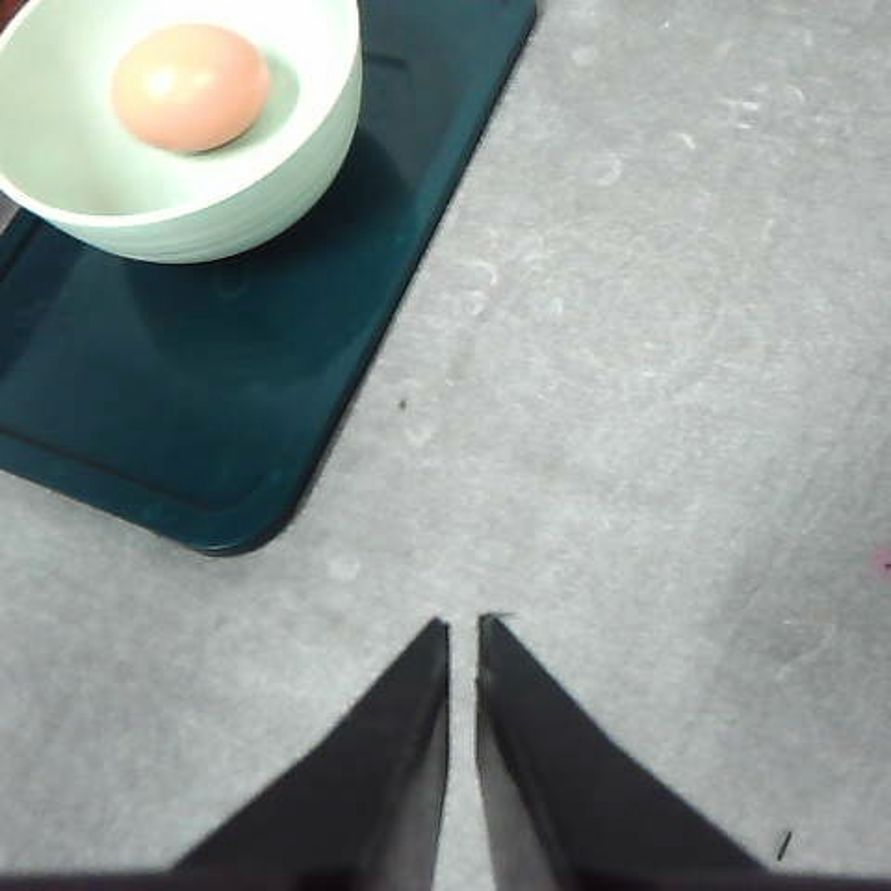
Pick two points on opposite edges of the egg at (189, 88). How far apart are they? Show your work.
Physical span ≈ 5.8 cm
Edge pixels: (110, 88), (270, 88)
Span in the image = 270 − 110 = 160 px
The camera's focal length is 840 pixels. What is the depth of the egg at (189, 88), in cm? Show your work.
Depth = focal length × physical span ÷ span in the image = 840 × 5.8 ÷ 160 = 30.4 cm
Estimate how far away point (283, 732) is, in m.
0.252
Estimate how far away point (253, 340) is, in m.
0.302
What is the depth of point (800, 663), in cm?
23.9
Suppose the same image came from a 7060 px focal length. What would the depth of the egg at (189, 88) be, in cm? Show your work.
Depth = focal length × physical span ÷ span in the image = 7060 × 5.8 ÷ 160 = 255.9 cm
